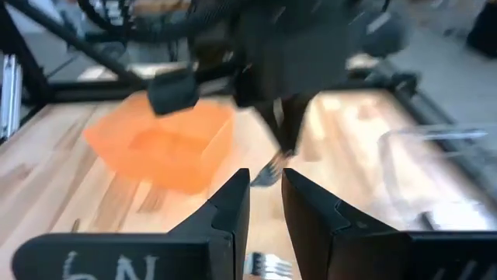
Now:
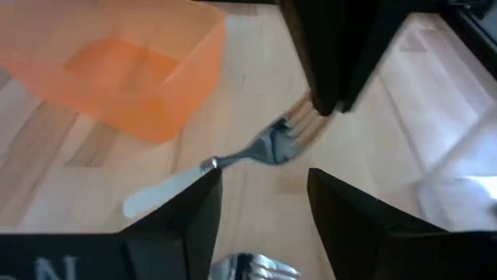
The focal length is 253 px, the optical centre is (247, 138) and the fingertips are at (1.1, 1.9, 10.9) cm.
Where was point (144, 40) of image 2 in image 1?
[177, 129]
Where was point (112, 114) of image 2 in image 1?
[164, 177]
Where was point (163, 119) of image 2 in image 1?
[199, 177]
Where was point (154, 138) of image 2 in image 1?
[191, 191]
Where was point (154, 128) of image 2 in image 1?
[193, 184]
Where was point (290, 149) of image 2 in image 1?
[273, 179]
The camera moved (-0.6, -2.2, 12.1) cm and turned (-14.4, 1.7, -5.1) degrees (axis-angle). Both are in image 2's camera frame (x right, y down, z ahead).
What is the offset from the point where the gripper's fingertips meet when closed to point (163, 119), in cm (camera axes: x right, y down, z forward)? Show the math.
Same point in image 1: (199, 177)
Lens distortion: small
With the camera's turn undone = (199, 177) rotated by (14.4, -1.7, 5.1) degrees = (191, 108)
Disparity in x = 191 − 163 = 28 px
Pixels from centre = 191 − 247 = -56 px
Depth = (focal length × move right − pixels from centre × move ahead) ÷ disparity = (253 × (-0.6) − (-56) × 12.1) ÷ 28 = (-151.8 − (-677.6)) ÷ 28 = 525.8 ÷ 28 = 18.8 cm
Right of the camera = (x − centre x) × depth ÷ focal length = (163 − 247) × 18.8 ÷ 253 = -6.2 cm
Down from the camera = (y − centre y) × depth ÷ focal length = (119 − 138) × 18.8 ÷ 253 = -1.4 cm
Offset = (right, down, depth) − fingertips = (-6.2, -1.4, 18.8) − (1.1, 1.9, 10.9) = (-7.3, -3.3, 7.9) cm
Would closing now pinch that exact spot? no
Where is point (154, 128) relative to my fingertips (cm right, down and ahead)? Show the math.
Same point in image 1: (193, 184)
Lens distortion: small
With the camera's turn undone = (193, 184) rotated by (14.4, -1.7, 5.1) degrees = (185, 115)
Disparity in x = 185 − 154 = 31 px
Pixels from centre = 185 − 247 = -62 px
Depth = (focal length × move right − pixels from centre × move ahead) ÷ disparity = (253 × (-0.6) − (-62) × 12.1) ÷ 31 = (-151.8 − (-750.2)) ÷ 31 = 598.4 ÷ 31 = 19.3 cm
Right of the camera = (x − centre x) × depth ÷ focal length = (154 − 247) × 19.3 ÷ 253 = -7.1 cm
Down from the camera = (y − centre y) × depth ÷ focal length = (128 − 138) × 19.3 ÷ 253 = -0.8 cm
Offset = (right, down, depth) − fingertips = (-7.1, -0.8, 19.3) − (1.1, 1.9, 10.9) = (-8.2, -2.7, 8.4) cm
Would closing now pinch that exact spot? no
